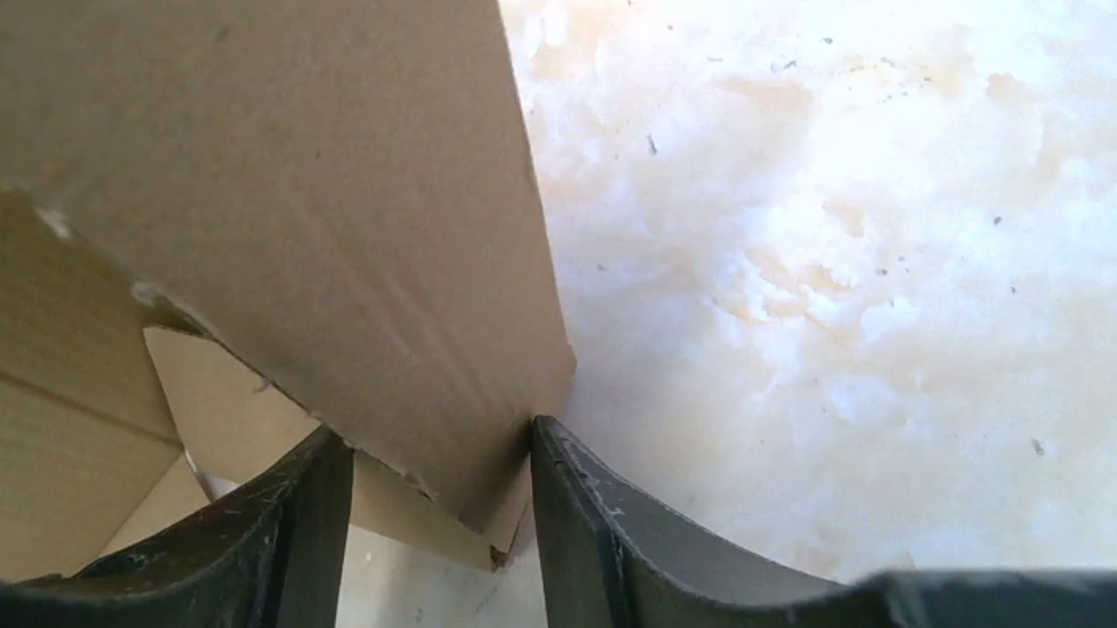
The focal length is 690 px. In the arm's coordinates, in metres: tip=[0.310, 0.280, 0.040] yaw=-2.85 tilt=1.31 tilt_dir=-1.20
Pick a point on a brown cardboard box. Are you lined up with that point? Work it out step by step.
Brown cardboard box: at (242, 110)
Spot straight below the gripper: (442, 432)
Gap right in the image ~ 0.006 m, ignoring height (the point only appears left of the landing spot because of the viewpoint)
Gap up in the image ~ 0.005 m
Image right, in the arm's axes = (cos(yaw), sin(yaw)) = (cos(-2.85), sin(-2.85)) = (-0.958, -0.287)
Image up, in the arm's axes = (-sin(yaw), cos(yaw)) = (0.287, -0.958)
Move = gap right * image right + gap up * image up = 0.006 * (-0.958, -0.287) + 0.005 * (0.287, -0.958) = (-0.004, -0.007) m
Target = tip + move = (0.310, 0.280) + (-0.004, -0.007) = (0.306, 0.273) m
Length of the move = sqrt((-0.004)**2 + (-0.007)**2) = 0.008 m
Lined up (within 0.02 m)? 0.008 < 0.02, so yes
